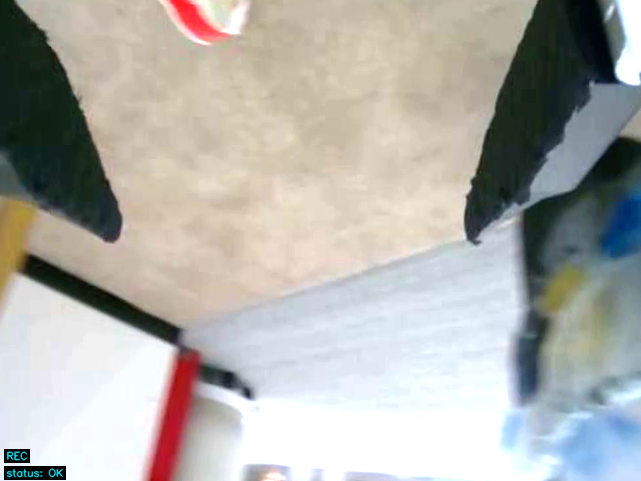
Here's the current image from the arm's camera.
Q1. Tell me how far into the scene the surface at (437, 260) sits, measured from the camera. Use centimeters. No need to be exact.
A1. In camera coordinates, the surface at (437, 260) has a depth of 83 cm.

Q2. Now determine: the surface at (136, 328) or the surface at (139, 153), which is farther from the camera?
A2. When the surface at (136, 328) and the surface at (139, 153) are compared by camera distance, the farther is the surface at (136, 328).

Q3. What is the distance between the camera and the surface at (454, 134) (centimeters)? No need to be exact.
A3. The range from the camera to the surface at (454, 134) is 57 cm.

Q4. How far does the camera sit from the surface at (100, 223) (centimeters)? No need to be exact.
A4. The depth at the surface at (100, 223) is 11 cm.

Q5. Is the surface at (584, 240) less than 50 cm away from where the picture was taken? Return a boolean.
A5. true

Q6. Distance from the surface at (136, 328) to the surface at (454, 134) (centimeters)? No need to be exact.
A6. The surface at (136, 328) lies at a distance from the surface at (454, 134) of about 107 cm.

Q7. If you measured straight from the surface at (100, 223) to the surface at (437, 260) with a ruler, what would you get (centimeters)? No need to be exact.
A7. Straight-line distance, the surface at (100, 223) to the surface at (437, 260): 77 cm.

